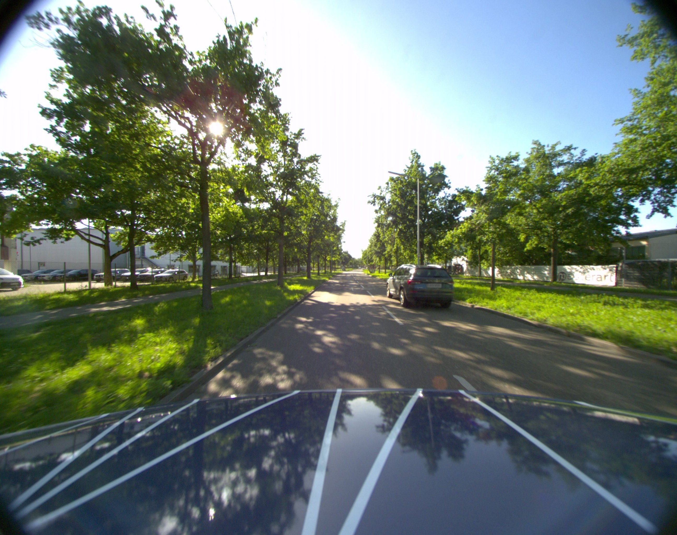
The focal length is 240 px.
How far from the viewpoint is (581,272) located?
2072 centimetres

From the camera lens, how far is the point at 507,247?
3373 centimetres

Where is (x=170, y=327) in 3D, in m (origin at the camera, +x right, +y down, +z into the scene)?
(-4.51, 1.52, 6.34)

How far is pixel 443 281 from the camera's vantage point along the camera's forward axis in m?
6.94

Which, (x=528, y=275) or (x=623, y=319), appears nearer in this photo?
(x=623, y=319)

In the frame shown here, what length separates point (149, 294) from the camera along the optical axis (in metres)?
12.8

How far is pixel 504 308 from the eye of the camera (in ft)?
26.7

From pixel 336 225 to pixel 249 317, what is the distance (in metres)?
23.8

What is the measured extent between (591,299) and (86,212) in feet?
70.9

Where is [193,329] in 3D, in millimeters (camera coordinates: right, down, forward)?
(-3626, 1470, 5896)

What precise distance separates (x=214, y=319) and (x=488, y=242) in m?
12.6

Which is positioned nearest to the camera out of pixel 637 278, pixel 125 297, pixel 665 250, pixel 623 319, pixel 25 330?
pixel 25 330

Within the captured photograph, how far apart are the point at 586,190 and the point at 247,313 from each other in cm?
1762

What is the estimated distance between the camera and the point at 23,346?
4744 mm

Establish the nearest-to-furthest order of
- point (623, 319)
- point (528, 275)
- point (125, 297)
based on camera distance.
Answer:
point (623, 319)
point (125, 297)
point (528, 275)

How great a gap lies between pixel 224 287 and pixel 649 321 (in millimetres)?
21390

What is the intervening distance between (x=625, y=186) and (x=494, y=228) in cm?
611

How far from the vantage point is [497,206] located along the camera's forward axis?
13.2 metres

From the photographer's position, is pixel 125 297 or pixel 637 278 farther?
pixel 637 278

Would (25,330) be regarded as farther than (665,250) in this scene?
No

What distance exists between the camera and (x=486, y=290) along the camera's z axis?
13169 mm

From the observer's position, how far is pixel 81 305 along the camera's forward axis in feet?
30.4

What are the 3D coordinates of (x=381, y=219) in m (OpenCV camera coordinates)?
(4.14, -5.01, 23.38)
